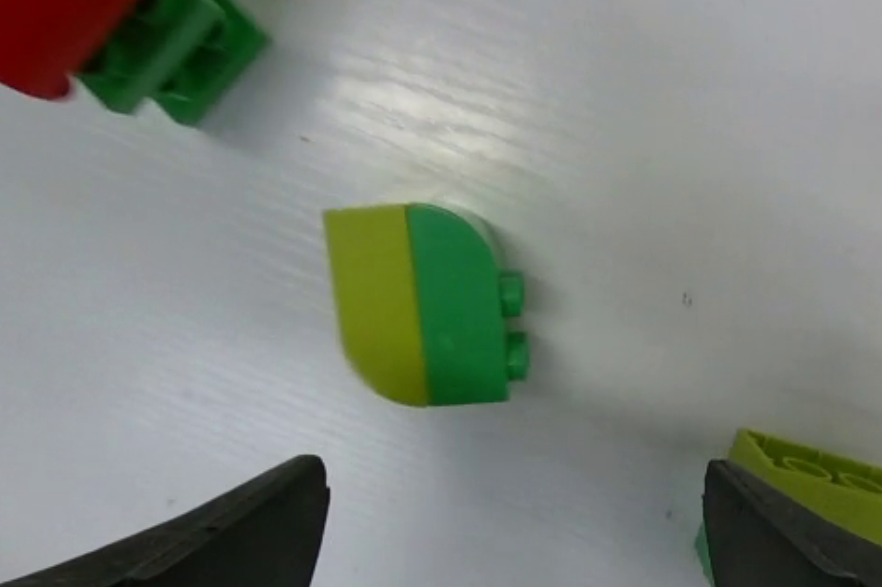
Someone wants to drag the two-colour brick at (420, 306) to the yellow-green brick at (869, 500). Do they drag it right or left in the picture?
right
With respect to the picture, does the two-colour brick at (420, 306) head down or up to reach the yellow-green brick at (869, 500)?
down
